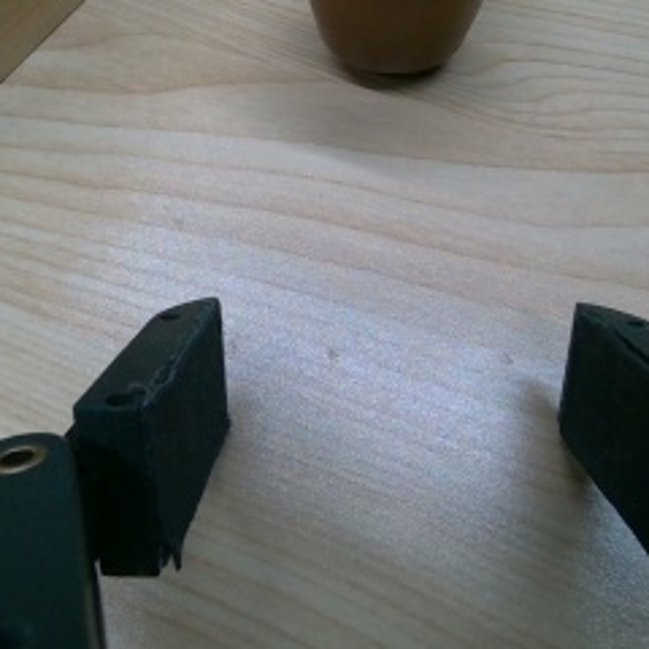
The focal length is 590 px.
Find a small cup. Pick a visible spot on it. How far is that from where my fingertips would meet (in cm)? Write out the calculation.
Where the fingertips would meet: pixel (394, 358), depth: about 11.2 cm
Small cup: pixel (393, 36), depth: about 13.4 cm
Ahead = object depth - fingertip depth = 13.4 - 11.2 = 2.2 cm
Right of the fingertips: about 0.2 cm
Down from the fingertips: about -7.2 cm
Total distance = sqrt(ahead^2 + right^2 + down^2) = sqrt(2.2^2 + 0.2^2 + (-7.2)^2) = 7.5 cm
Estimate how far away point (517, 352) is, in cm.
11.3
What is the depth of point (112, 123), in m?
0.143
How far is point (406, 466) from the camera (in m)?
0.103
